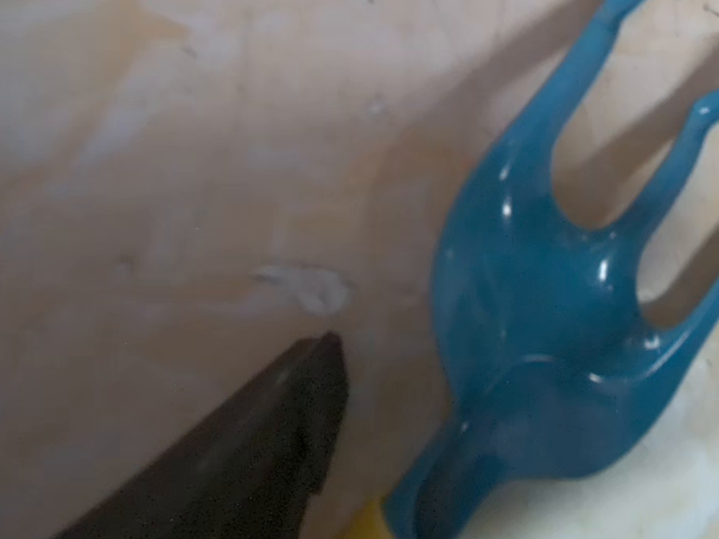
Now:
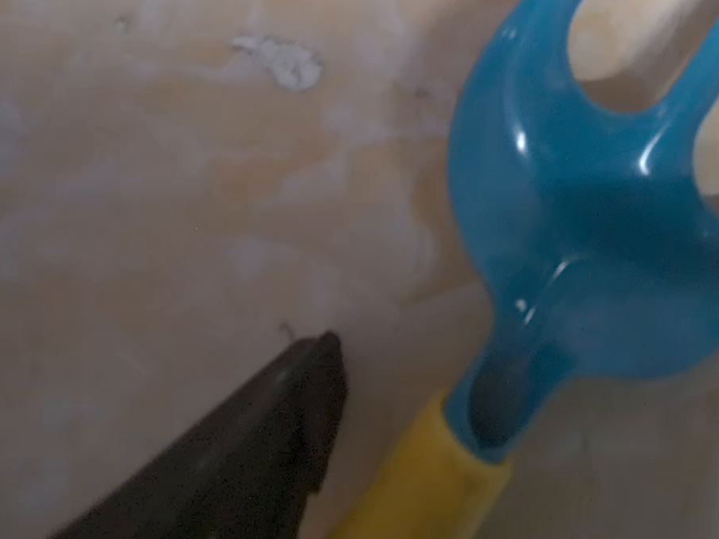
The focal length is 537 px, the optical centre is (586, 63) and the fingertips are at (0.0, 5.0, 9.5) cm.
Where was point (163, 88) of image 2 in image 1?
[172, 331]
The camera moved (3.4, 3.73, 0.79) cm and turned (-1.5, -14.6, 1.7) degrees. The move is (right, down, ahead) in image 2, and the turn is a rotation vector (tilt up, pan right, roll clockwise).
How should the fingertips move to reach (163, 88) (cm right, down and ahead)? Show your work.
In image 1: (172, 331)
Lens distortion: small
Without the rotation = (172, 331) rotated by (1.5, 14.6, -1.7) degrees = (367, 287)
Disparity in x = 367 − 163 = 204 px
Pixels from centre = 367 − 586 = -219 px
Depth = (focal length × move right − pixels from centre × move ahead) / disparity = (537 × 3.4 − (-219) × 0.79) / 204 = (1825.8 − (-173.01)) / 204 = 1998.81 / 204 = 9.8 cm
Right of the camera = (x − centre x) × depth / focal length = (163 − 586) × 9.8 / 537 = -7.7 cm
Down from the camera = (y − centre y) × depth / focal length = (88 − 63) × 9.8 / 537 = 0.5 cm
Offset = (right, down, depth) − fingertips = (-7.7, 0.5, 9.8) − (0.0, 5.0, 9.5) = (-7.7, -4.5, 0.3) cm
Would the fingertips close on that exact spot? no
